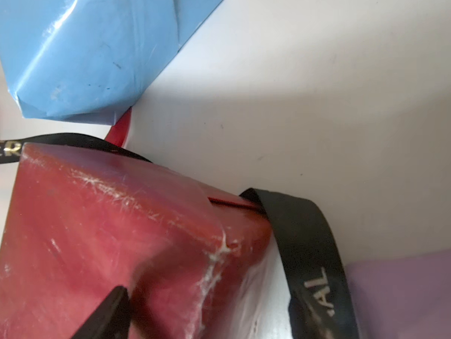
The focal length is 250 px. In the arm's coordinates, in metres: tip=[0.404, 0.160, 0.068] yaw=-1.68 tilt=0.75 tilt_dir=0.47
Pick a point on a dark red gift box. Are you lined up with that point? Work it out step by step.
Dark red gift box: at (110, 222)
Where the gripper would land if lowered vertically: (208, 301)
Offset right in the picture ≈ -0.038 m
Offset up in the picture ≈ 0.026 m
Picture right, in the arm's axes = (cos(yaw), sin(yaw)) = (cos(-1.68), sin(-1.68)) = (-0.109, -0.994)
Picture up, in the arm's axes = (-sin(yaw), cos(yaw)) = (0.994, -0.109)
Move = offset right × picture right + offset up × picture up = -0.038 × (-0.109, -0.994) + 0.026 × (0.994, -0.109) = (0.030, 0.035) m
New position = tip + move = (0.404, 0.160) + (0.030, 0.035) = (0.434, 0.195) m
Length of the move = √(0.030² + 0.035²) = 0.046 m
Lined up (within 0.02 m)? 0.046 ≥ 0.02, so no
